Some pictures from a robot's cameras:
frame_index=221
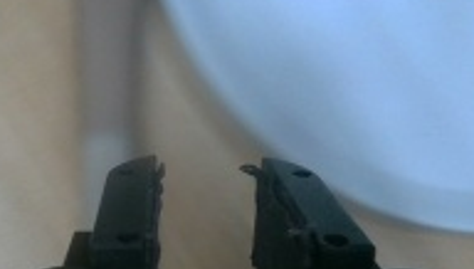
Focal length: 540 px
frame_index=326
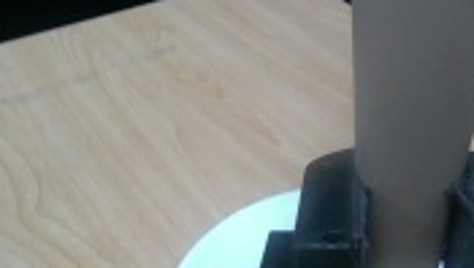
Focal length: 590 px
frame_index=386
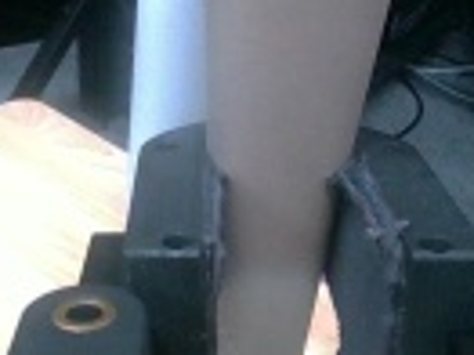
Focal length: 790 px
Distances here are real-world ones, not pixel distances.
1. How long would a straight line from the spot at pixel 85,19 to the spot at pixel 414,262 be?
159.3 cm
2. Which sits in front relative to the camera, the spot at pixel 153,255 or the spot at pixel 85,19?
the spot at pixel 153,255
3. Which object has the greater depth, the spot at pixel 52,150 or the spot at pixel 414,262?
the spot at pixel 52,150
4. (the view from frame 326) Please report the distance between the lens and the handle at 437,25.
6.8 cm
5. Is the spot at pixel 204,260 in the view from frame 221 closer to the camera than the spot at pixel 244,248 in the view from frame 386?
no
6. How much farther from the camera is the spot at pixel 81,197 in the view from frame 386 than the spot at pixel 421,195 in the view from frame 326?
50.4 cm
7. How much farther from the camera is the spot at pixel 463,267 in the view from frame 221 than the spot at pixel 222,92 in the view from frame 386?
9.9 cm
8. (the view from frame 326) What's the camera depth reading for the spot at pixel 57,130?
44.7 cm
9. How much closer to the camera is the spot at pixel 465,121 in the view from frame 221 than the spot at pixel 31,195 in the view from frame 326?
21.1 cm
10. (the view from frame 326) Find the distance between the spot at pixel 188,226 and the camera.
37.5 cm
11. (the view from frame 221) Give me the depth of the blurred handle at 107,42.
17.4 cm
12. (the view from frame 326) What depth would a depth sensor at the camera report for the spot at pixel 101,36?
54.7 cm
